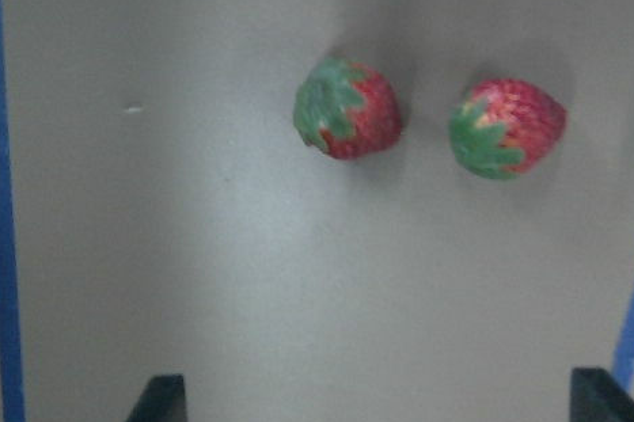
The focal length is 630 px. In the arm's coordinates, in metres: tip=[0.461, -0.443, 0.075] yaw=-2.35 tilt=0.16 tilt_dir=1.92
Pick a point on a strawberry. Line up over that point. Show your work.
Strawberry: pixel (346, 113)
Spot straight below the gripper: (375, 268)
Error right in the picture ≈ -0.008 m
Error up in the picture ≈ 0.064 m
Picture right, in the arm's axes = (cos(yaw), sin(yaw)) = (cos(-2.35), sin(-2.35)) = (-0.703, -0.711)
Picture up, in the arm's axes = (-sin(yaw), cos(yaw)) = (0.711, -0.703)
Move = error right · picture right + error up · picture up = -0.008 · (-0.703, -0.711) + 0.064 · (0.711, -0.703) = (0.051, -0.039) m
New position = tip + move = (0.461, -0.443) + (0.051, -0.039) = (0.512, -0.482) m
Distance to move = √(0.051² + (-0.039)²) = 0.064 m
Already lined up (within 0.02 m)? 0.064 ≥ 0.02, so no
